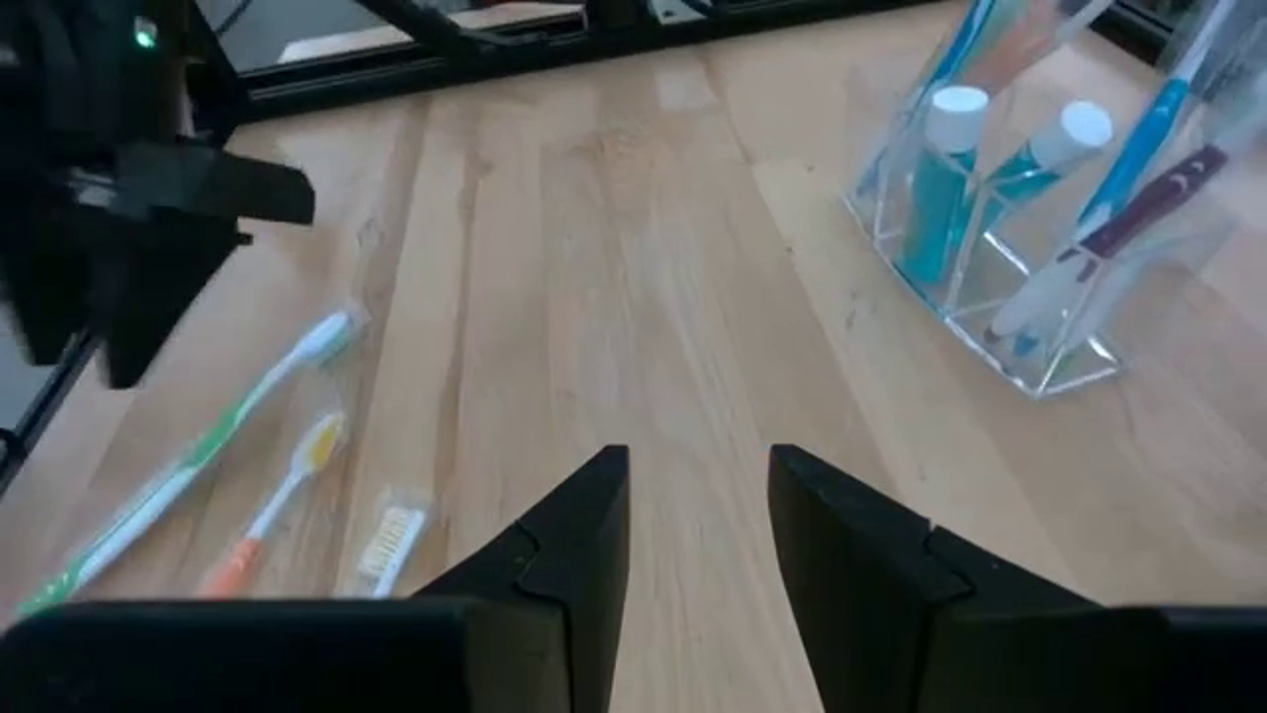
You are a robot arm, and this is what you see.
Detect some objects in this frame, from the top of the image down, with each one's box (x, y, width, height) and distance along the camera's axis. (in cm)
1. blue toothbrush: [855, 0, 145, 196]; 28.9 cm
2. clear plastic organizer: [841, 57, 420, 341]; 25.5 cm
3. blue bottle with white cap: [897, 85, 93, 200]; 27.4 cm
4. blue bottle with white cap: [978, 101, 137, 131]; 26.1 cm
5. orange toothbrush: [198, 412, 148, 186]; 30.4 cm
6. white toothbrush: [358, 507, 70, 91]; 25.8 cm

